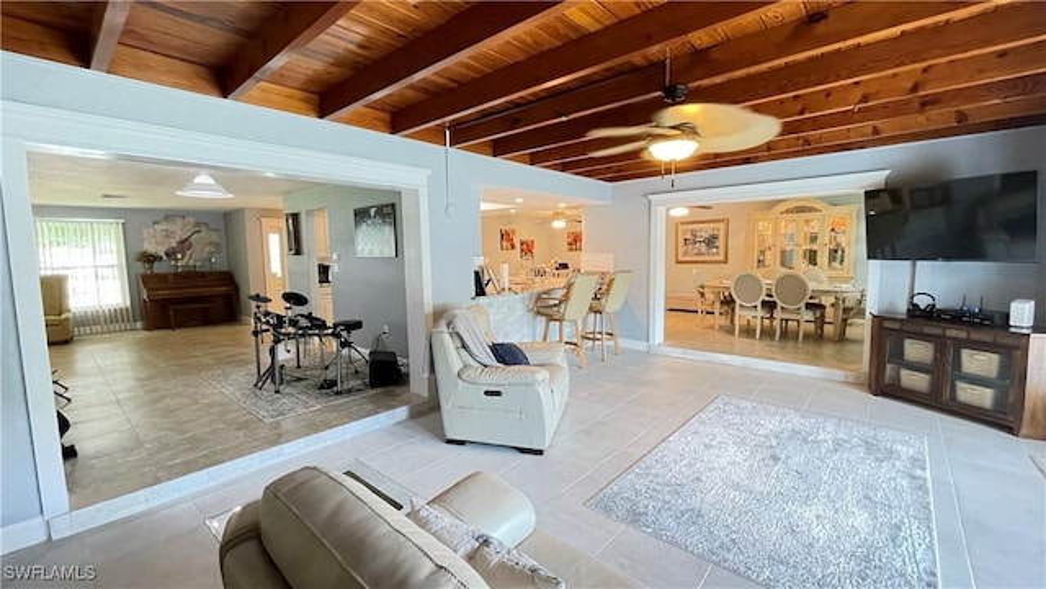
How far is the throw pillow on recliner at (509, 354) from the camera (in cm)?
348.1
